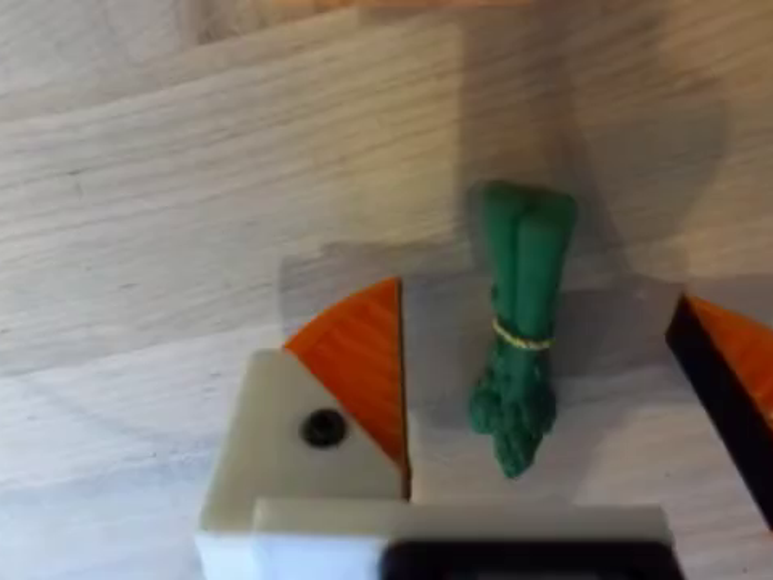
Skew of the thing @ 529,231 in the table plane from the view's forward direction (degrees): 1
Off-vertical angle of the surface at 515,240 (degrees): 44
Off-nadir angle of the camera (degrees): 26
